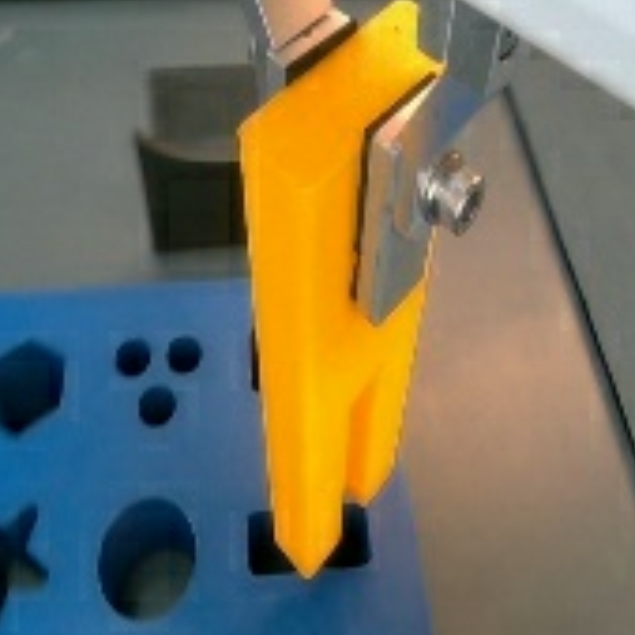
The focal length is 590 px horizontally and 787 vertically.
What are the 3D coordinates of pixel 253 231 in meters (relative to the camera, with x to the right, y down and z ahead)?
(-0.014, -0.014, 0.132)

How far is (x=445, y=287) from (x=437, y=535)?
0.135m

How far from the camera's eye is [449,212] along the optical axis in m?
0.112

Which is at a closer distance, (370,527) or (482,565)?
(370,527)

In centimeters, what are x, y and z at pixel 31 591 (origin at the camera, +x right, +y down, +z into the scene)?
(-12.3, 8.8, 24.5)

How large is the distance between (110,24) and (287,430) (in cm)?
44.5

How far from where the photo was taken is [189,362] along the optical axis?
1.053 feet

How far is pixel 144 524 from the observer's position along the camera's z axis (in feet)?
0.920

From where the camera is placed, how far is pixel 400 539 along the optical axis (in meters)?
0.267

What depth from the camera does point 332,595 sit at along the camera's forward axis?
0.830 feet

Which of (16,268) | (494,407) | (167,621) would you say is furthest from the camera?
(16,268)

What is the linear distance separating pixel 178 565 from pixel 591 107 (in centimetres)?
40.4

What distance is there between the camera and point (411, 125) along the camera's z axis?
11.0cm

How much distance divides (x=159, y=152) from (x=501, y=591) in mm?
270

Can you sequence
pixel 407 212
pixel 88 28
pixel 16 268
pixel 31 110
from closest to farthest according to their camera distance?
pixel 407 212
pixel 16 268
pixel 31 110
pixel 88 28

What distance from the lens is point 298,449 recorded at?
0.167 metres

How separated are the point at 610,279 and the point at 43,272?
1.235 ft

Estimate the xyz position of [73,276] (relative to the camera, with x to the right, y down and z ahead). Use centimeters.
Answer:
(-16.1, -2.0, 38.6)

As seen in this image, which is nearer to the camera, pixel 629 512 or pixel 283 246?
pixel 283 246

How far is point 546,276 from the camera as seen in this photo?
41.3cm

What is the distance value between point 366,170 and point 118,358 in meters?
0.219

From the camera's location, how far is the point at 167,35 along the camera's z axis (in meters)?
0.515

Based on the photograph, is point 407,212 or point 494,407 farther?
point 494,407
